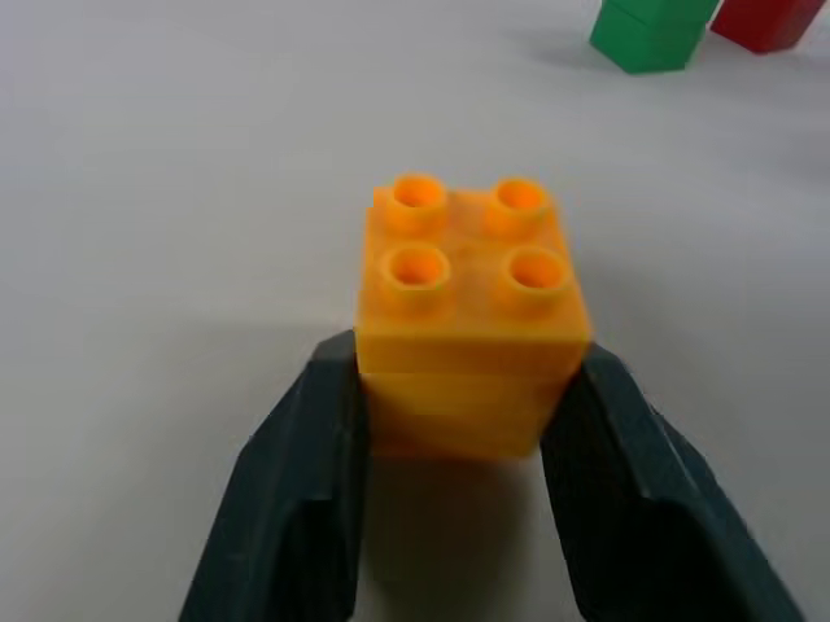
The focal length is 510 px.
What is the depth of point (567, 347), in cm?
6.9
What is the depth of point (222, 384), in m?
0.09
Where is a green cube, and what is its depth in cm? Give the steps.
Position in the image: (641, 48)
Opposite edges: (593, 31), (692, 54)
Apparent span = sqrt((692 - 593)**2 + (54 - 31)**2) = 102 px
True span ~ 4.2 cm
Depth = focal length * true span / apparent span = 510 * 4.2 / 102 = 21.0 cm
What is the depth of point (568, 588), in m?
0.07
